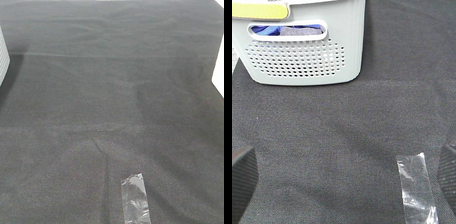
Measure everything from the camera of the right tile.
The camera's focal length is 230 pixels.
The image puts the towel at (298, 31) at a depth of 376 mm.
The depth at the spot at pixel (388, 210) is 332 mm.
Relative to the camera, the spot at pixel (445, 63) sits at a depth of 494 mm.
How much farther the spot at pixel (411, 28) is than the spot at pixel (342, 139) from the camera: 166 mm.
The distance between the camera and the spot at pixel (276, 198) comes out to 346 mm.
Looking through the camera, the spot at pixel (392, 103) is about 438 mm away.
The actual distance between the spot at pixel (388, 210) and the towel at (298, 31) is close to 307 mm.
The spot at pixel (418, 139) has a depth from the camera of 393 mm.
